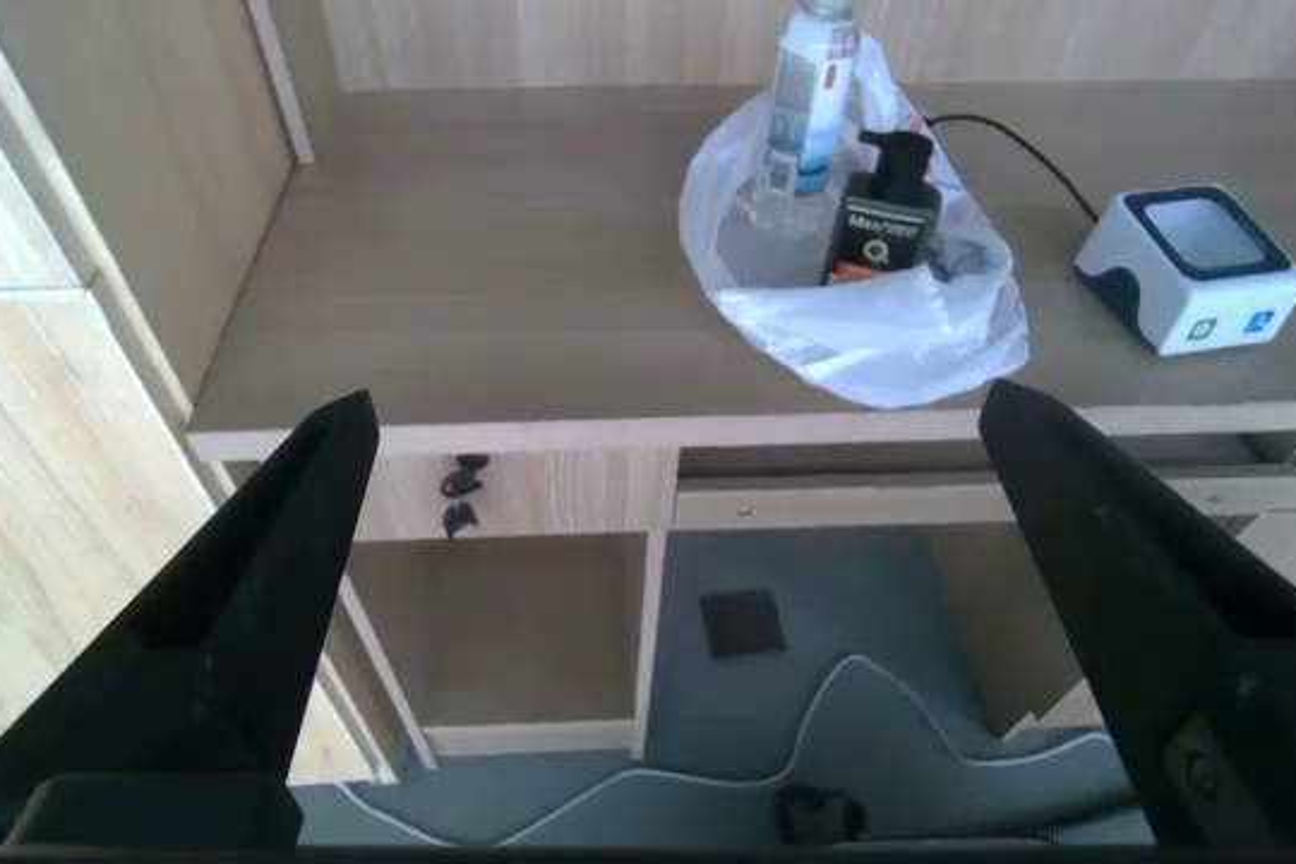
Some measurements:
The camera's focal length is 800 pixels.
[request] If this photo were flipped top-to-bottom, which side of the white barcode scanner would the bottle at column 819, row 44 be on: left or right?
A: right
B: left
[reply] B: left
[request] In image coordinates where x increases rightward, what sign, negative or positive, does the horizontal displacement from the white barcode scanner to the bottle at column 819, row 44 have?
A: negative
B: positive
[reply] A: negative
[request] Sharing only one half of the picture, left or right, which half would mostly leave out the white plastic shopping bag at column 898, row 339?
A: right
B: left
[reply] B: left
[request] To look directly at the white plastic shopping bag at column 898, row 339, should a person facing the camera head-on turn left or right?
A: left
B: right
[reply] A: left
